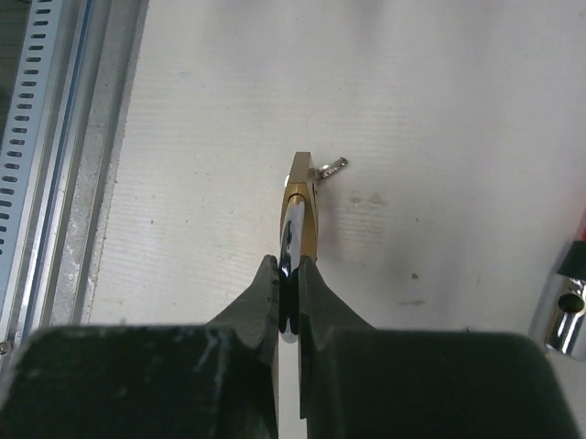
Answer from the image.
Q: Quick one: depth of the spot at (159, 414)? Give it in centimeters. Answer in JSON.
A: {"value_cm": 3.0}
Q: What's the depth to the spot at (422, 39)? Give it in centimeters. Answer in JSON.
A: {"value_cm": 23.1}
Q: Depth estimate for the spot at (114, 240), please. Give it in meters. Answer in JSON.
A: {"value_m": 0.275}
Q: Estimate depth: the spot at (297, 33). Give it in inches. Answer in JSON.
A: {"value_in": 10.0}
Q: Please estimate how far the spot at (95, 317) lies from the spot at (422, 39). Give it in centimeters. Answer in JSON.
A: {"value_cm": 31.0}
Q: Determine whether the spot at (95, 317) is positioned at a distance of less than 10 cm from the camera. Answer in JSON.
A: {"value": false}
